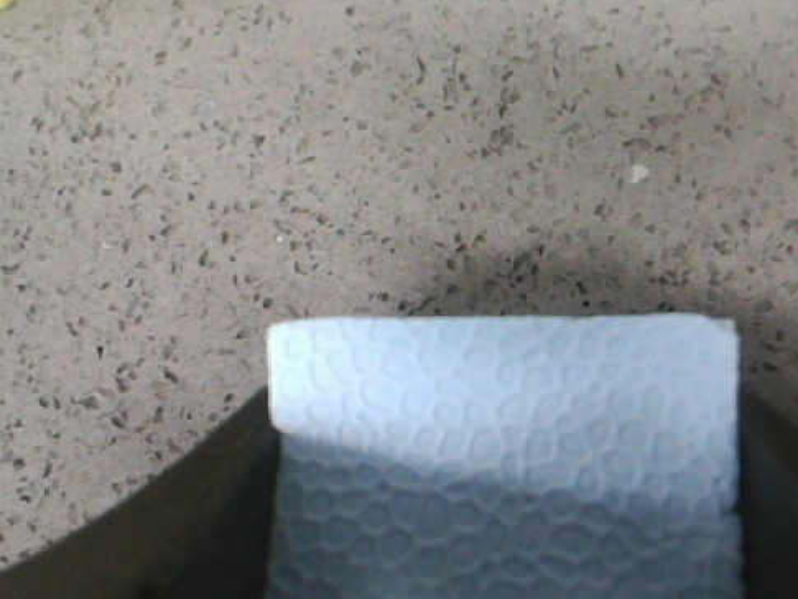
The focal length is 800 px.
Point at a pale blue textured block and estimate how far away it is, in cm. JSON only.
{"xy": [505, 489], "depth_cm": 9.7}
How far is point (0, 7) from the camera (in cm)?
18.2
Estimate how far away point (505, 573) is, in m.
0.10
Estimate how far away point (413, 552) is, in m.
0.10
